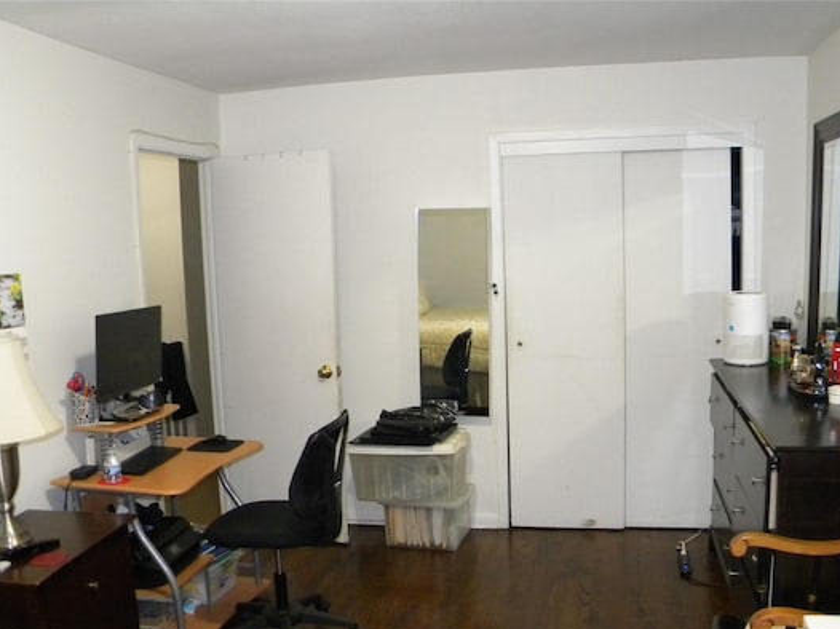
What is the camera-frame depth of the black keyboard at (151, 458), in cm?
358.4
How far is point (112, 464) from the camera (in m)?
3.299
